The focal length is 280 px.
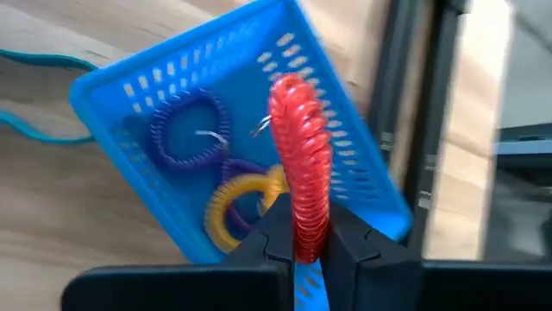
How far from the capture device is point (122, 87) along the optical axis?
0.382ft

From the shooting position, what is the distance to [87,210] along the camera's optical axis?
5.94 inches

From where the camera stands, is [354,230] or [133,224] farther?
[133,224]

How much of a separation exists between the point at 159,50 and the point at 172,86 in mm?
41

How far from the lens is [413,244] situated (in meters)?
0.238

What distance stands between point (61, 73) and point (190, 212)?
0.103 m

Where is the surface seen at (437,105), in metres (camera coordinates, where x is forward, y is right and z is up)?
(0.254, 0.143, 0.045)

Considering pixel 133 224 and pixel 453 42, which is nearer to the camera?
pixel 133 224

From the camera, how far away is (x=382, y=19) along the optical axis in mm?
252

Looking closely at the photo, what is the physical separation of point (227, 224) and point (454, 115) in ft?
0.861

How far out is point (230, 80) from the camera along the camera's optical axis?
7.32 inches

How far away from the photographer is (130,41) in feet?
0.532

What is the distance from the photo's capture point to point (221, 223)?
16.2 cm

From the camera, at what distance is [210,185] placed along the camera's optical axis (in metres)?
0.178

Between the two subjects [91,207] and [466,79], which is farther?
[466,79]

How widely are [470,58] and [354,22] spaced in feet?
0.536

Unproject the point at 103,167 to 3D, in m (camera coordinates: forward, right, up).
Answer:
(0.155, -0.100, -0.007)
